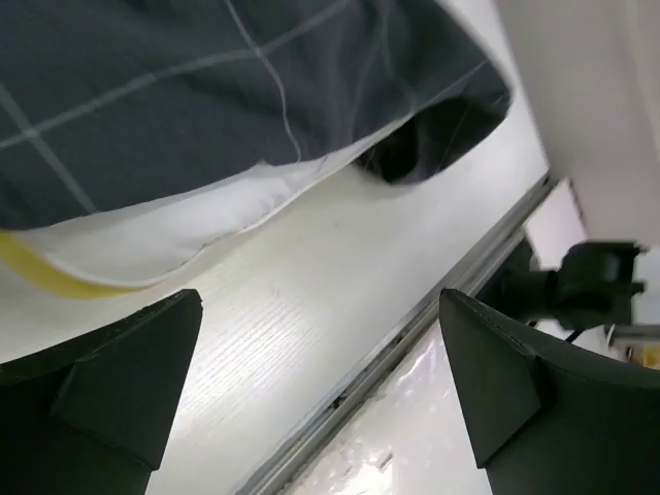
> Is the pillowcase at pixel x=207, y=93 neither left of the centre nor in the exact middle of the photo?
no
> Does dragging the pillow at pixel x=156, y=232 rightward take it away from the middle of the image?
no
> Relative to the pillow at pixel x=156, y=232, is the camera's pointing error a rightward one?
yes
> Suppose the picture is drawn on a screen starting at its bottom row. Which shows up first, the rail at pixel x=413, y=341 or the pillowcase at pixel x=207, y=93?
the rail
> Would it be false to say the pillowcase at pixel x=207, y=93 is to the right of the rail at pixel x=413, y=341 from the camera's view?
yes
